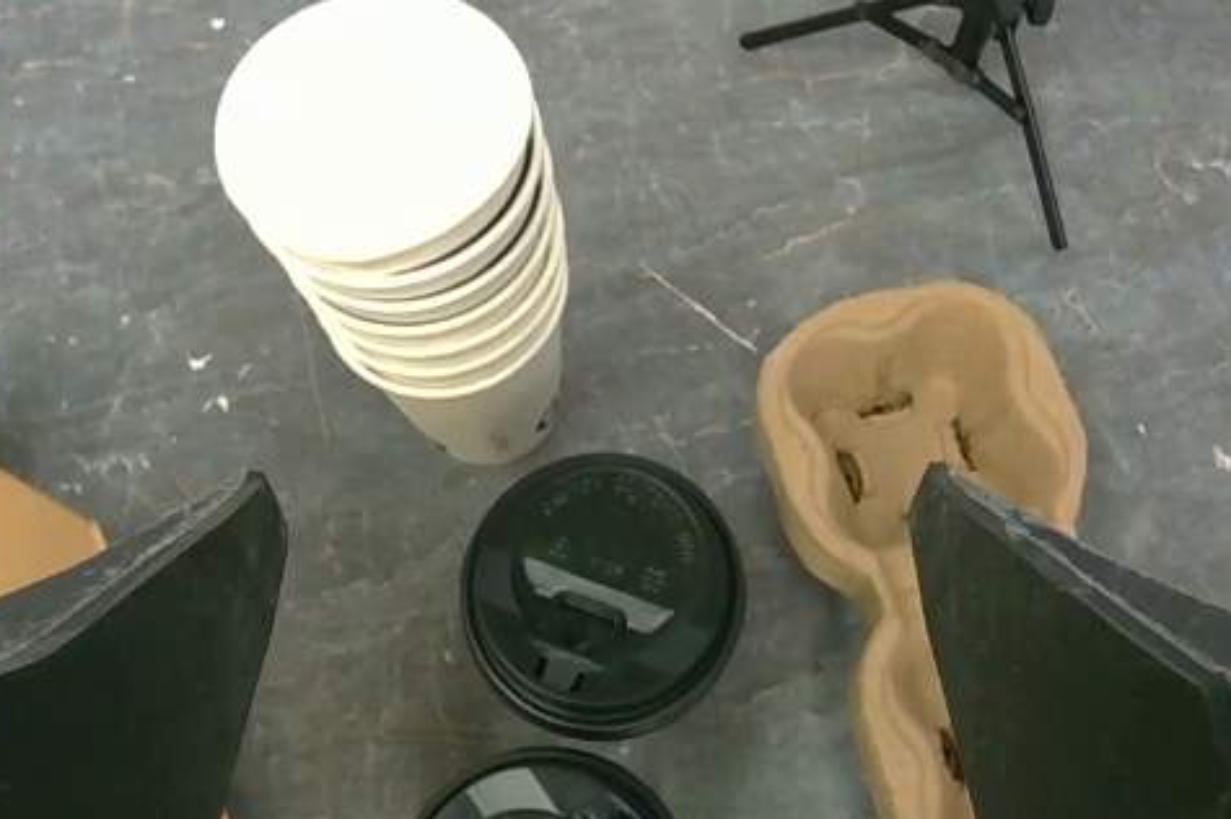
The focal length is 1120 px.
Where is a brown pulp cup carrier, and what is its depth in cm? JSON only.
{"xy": [913, 377], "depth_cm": 43.9}
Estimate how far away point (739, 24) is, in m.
0.58
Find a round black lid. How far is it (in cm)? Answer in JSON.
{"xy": [599, 584], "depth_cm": 34.7}
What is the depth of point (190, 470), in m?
0.50
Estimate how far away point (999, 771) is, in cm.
11.8
